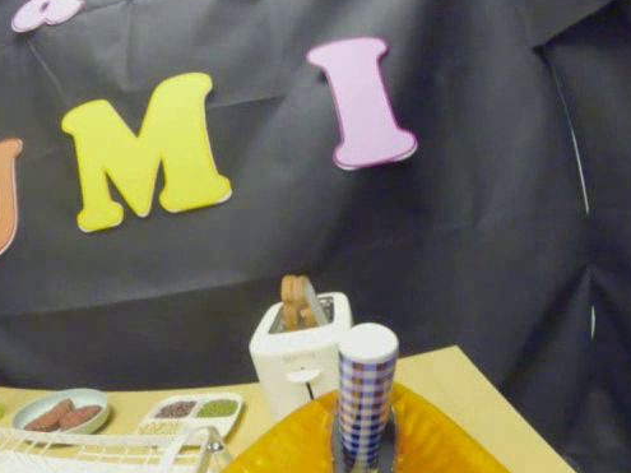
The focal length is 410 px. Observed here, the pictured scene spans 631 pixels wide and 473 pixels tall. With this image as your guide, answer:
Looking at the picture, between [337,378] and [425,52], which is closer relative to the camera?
[337,378]

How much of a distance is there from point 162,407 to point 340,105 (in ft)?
2.36

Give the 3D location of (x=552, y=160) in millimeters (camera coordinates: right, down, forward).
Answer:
(483, -181, 730)

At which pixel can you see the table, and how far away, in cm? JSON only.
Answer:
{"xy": [467, 384], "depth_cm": 52.5}

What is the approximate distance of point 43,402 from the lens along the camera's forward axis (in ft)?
2.03

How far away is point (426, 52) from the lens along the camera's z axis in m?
0.75

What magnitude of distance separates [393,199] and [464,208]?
0.15m

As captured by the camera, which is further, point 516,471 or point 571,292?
point 571,292

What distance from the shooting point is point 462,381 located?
53.6 centimetres

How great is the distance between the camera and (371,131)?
0.77 meters

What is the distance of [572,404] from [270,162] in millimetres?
963

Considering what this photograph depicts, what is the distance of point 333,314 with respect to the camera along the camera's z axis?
1.711 ft

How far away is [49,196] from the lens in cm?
76.3

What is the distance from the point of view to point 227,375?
78.5cm

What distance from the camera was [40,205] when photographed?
76.2 cm

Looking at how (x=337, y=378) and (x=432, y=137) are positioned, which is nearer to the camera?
(x=337, y=378)

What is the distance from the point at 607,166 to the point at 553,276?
11.32 inches

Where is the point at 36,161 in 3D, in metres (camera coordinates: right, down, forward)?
(-0.641, -0.187, 0.755)
